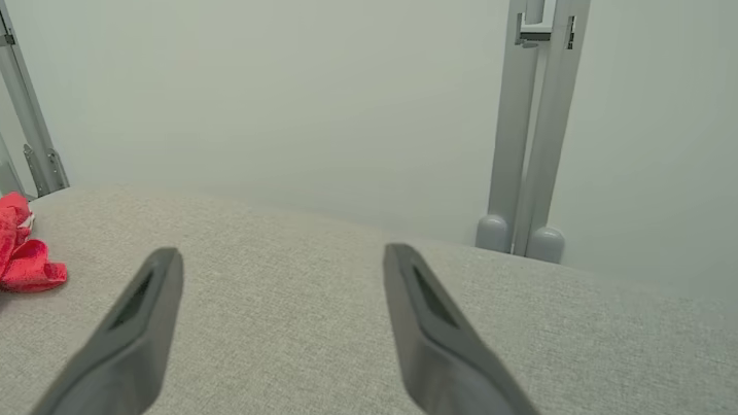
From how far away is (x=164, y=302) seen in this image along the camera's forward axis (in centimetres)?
9.0

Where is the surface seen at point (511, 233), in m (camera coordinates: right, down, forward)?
(0.188, 0.036, 0.742)

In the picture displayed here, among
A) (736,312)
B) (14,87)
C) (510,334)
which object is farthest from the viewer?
(14,87)

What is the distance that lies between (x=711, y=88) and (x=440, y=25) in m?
0.283

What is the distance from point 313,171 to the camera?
825 mm

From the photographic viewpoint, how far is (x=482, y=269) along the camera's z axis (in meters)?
0.423

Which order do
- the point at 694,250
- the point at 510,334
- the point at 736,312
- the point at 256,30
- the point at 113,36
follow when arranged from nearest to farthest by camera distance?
the point at 510,334, the point at 736,312, the point at 694,250, the point at 256,30, the point at 113,36

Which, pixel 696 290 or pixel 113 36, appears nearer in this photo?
pixel 696 290

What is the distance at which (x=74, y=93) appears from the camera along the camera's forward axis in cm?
97.4

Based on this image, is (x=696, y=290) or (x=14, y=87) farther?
(x=14, y=87)

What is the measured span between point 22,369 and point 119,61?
2.396 feet

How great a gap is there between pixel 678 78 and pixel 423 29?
272 millimetres

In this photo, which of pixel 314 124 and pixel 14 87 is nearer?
pixel 314 124

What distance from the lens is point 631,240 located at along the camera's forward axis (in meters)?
0.678

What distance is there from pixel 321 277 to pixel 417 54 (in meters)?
0.388

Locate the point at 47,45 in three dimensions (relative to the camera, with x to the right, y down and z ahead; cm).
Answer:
(-65.1, -33.5, 94.0)

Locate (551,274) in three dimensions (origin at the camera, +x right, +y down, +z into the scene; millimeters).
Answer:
(138, 52, 427)

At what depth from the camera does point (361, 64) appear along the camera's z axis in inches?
28.07

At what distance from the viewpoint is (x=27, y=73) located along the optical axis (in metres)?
1.007

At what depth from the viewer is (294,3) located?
70.8 cm

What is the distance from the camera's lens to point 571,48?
610mm

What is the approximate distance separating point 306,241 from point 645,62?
404mm

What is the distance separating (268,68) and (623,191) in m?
0.497
